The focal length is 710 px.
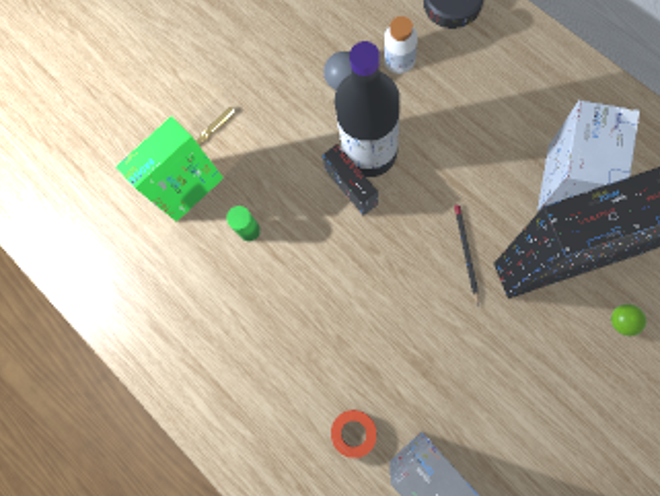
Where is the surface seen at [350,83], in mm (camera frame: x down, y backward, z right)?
(-182, -767, 22)

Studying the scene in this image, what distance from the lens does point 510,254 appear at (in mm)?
839

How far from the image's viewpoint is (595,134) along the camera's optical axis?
2.674ft

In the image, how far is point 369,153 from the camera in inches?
34.85

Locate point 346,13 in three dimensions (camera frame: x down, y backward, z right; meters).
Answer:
(-0.352, -1.039, 0.024)

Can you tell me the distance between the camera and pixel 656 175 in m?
0.651

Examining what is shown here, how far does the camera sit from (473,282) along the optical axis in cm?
94.3

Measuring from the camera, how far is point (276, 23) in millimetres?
1045

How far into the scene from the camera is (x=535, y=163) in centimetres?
97.5

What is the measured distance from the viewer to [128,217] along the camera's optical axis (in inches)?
39.51

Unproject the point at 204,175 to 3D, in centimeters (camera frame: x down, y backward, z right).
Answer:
(-10.0, -94.7, -17.1)

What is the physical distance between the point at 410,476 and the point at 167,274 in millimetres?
453

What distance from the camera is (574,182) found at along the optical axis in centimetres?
81.8

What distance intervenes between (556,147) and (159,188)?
50.7 cm
